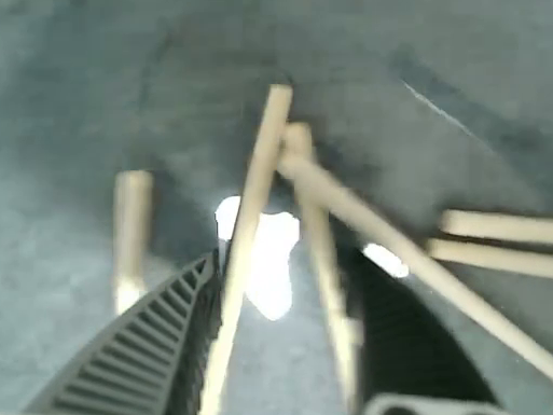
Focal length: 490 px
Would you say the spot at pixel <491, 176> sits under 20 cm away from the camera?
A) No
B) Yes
B) Yes

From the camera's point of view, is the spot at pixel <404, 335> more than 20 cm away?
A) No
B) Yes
A) No

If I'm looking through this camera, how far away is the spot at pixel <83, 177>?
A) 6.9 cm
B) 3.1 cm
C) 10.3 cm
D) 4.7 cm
C) 10.3 cm

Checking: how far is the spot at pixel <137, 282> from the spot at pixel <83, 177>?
3.0 cm

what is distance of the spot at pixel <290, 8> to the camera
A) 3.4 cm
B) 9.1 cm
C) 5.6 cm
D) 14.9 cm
B) 9.1 cm

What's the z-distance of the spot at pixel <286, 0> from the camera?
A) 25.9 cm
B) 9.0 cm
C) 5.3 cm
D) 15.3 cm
B) 9.0 cm

